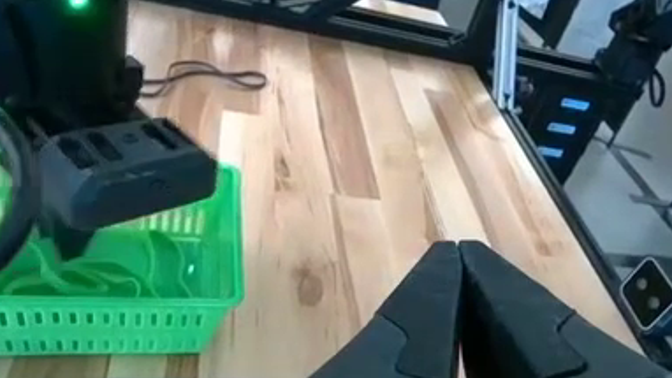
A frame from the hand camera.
Estimate how far from the lens pixel column 282, row 257 is. 15.8 in
what depth is pixel column 50, row 247 at 13.3 in
Find the real distance, not the image one, between pixel column 284, row 127 and pixel column 282, row 257. 6.4 in
